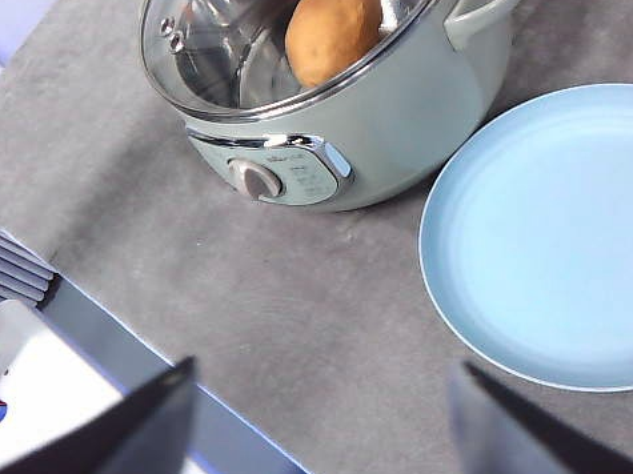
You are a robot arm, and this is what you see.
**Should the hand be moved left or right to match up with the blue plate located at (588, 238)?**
I'm going with right.

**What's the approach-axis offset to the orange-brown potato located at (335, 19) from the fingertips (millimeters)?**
The orange-brown potato located at (335, 19): 329 mm.

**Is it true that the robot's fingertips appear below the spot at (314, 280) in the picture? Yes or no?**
Yes.

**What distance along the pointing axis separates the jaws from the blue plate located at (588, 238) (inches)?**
Approximately 9.3 in.

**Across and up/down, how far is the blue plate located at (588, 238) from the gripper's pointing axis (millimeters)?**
You'd move 164 mm to the right and 53 mm down.

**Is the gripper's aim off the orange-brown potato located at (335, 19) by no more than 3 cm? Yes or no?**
no

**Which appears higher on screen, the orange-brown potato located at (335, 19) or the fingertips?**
In the 2D image, the orange-brown potato located at (335, 19) appears higher than the fingertips.

